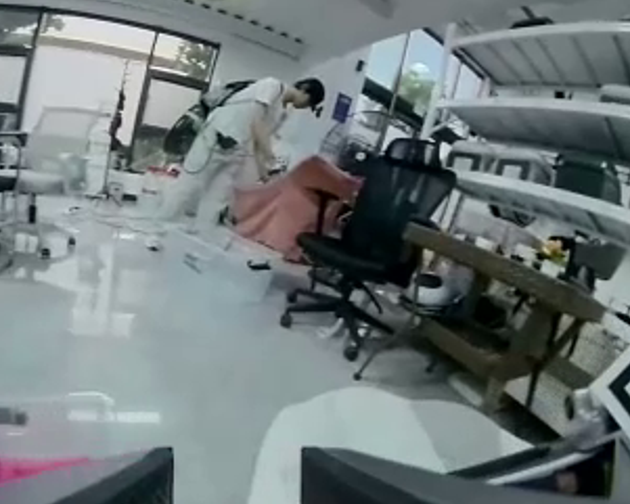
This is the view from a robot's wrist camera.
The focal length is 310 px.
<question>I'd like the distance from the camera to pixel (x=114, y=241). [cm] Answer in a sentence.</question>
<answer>The camera is separated from pixel (x=114, y=241) by 205.1cm.</answer>
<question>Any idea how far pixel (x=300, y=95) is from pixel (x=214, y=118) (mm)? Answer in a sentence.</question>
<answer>Between pixel (x=300, y=95) and pixel (x=214, y=118), the distance is 619mm.</answer>
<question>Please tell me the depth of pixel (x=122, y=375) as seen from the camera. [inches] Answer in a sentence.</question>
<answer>Pixel (x=122, y=375) appears at a camera distance of 31.5in.</answer>
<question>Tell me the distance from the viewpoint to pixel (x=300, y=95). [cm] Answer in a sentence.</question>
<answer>The distance between the lens and pixel (x=300, y=95) is 217.7cm.</answer>
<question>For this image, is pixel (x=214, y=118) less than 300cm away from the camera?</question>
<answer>Yes</answer>
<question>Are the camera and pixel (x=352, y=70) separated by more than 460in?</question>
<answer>No</answer>
